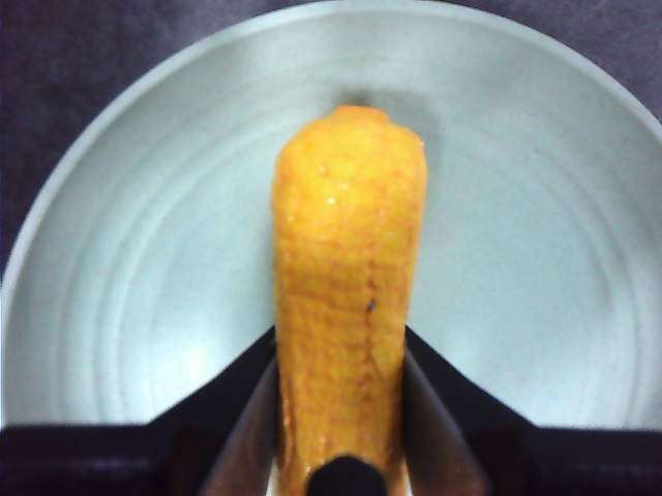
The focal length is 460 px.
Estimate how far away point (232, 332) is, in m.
0.15
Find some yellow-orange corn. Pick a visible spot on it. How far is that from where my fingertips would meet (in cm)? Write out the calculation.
Where the fingertips would meet: pixel (338, 336), depth ≈ 13.4 cm
Yellow-orange corn: pixel (350, 180), depth ≈ 9.8 cm
Ahead = object depth - fingertip depth = 9.8 - 13.4 = -3.6 cm
Right of the fingertips ≈ 0.2 cm
Down from the fingertips ≈ -4.0 cm
Straight-line distance = √(ahead² + right² + down²) = √((-3.6)² + 0.2² + (-4.0)²) = 5.4 cm
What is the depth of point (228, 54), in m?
0.12
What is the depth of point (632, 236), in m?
0.14
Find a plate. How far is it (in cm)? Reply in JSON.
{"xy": [137, 284], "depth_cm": 13.9}
